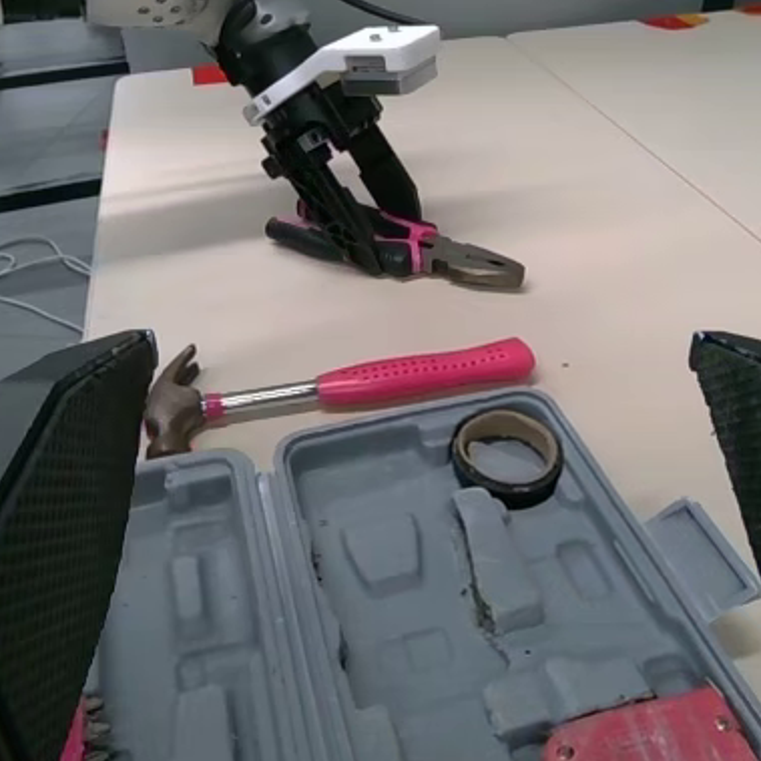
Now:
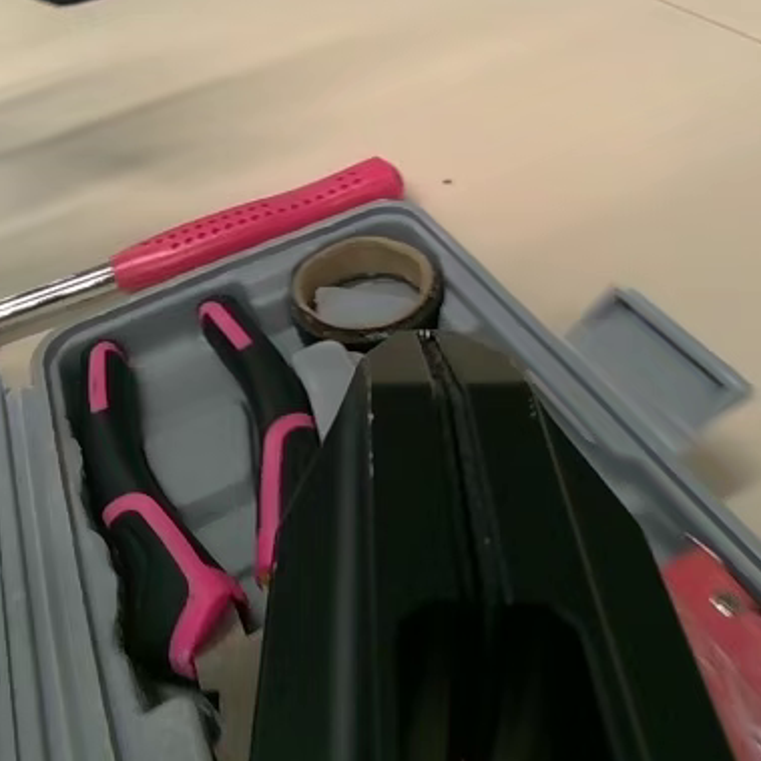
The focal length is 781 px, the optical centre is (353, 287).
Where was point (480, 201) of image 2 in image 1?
[593, 394]
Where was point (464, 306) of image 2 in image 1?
[575, 481]
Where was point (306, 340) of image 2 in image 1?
[462, 480]
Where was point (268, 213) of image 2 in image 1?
[435, 368]
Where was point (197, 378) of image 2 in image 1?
[382, 489]
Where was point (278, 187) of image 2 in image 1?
[440, 343]
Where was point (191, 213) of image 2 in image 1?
[376, 352]
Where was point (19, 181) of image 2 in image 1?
[235, 286]
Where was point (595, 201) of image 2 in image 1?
[677, 414]
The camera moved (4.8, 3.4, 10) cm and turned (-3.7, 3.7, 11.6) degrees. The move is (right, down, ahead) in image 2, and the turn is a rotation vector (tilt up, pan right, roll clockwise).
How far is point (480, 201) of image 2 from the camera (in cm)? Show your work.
Same point in image 1: (593, 394)
Lens distortion: small
With the camera's turn undone = (593, 394) rotated by (3.7, -3.7, -11.6) degrees = (549, 298)
Shift in y = 298 − 201 = 97 px
Pixels from centre = 298 − 287 = 11 px
Depth = (focal length × move down − pixels from centre × move ahead) / shift = (781 × 3.4 − 11 × 10) / 97 = (2655.4 − 110) / 97 = 2545.4 / 97 = 26.2 cm
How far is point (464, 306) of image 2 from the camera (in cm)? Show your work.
Same point in image 1: (575, 481)
Lens distortion: small
With the camera's turn undone = (575, 481) rotated by (3.7, -3.7, -11.6) degrees = (548, 384)
Shift in x = 548 − 464 = 84 px
Pixels from centre = 548 − 353 = 195 px
Depth = (focal length × move right − pixels from centre × move ahead) / shift = (781 × 4.8 − 195 × 10) / 84 = (3748.8 − 1950) / 84 = 1798.8 / 84 = 21.4 cm
